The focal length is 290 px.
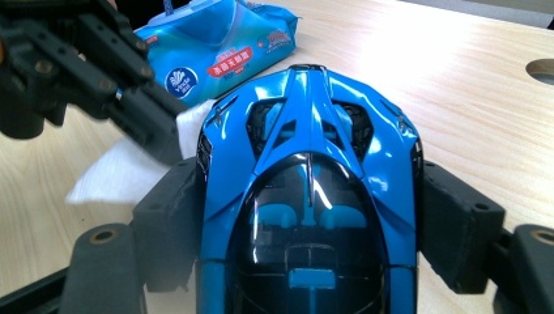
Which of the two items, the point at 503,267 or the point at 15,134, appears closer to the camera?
the point at 503,267

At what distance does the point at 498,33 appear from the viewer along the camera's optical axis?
33.3 cm

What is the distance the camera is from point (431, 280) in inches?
6.65

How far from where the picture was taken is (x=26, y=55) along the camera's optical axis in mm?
113

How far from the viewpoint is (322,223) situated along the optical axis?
6.9 centimetres

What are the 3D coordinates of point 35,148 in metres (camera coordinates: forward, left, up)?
(0.315, 0.269, 0.009)

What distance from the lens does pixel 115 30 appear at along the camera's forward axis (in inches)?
6.20

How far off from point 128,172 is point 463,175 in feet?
0.74

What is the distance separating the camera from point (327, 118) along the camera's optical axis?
2.94 inches

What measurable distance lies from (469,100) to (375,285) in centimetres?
26.9

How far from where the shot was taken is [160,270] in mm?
65

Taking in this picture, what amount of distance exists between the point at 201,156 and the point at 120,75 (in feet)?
0.36

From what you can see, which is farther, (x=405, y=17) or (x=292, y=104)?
(x=405, y=17)

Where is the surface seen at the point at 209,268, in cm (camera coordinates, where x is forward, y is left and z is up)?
(6.9, 1.6, -2.8)

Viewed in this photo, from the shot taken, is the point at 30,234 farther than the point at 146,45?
Yes

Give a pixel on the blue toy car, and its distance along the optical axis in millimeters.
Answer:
[306, 196], 70 millimeters

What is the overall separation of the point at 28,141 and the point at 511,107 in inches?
19.81

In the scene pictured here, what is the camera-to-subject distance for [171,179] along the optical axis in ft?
0.25
